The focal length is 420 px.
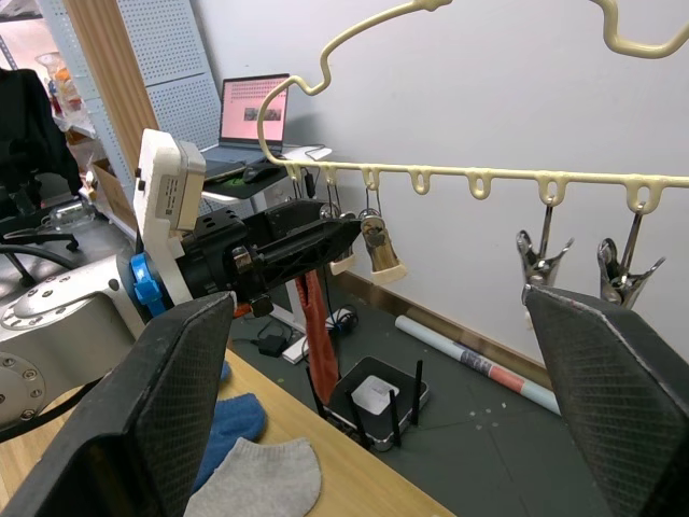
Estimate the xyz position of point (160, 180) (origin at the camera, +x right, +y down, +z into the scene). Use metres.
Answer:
(-0.087, -0.036, 0.198)

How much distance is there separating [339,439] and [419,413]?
790mm

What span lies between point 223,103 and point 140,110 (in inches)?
44.69

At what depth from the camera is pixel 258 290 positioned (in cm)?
24.0

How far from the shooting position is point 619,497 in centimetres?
7.1

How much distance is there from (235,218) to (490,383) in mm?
1173

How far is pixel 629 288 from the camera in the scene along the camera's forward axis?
18.4 centimetres

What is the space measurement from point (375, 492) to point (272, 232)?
0.758 ft

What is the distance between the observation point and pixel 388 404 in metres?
1.111

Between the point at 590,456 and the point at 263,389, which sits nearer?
the point at 590,456

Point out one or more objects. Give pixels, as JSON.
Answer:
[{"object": "rust red sock", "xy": [312, 323]}]

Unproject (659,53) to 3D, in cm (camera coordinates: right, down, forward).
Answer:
(13.2, -8.5, 17.5)

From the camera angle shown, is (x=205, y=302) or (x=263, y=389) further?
(x=263, y=389)

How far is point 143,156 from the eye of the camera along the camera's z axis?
20.9 cm

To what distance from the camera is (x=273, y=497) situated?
1.123 ft

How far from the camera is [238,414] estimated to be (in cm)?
41.1

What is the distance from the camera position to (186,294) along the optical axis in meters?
0.228

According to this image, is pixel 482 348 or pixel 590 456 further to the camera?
pixel 482 348
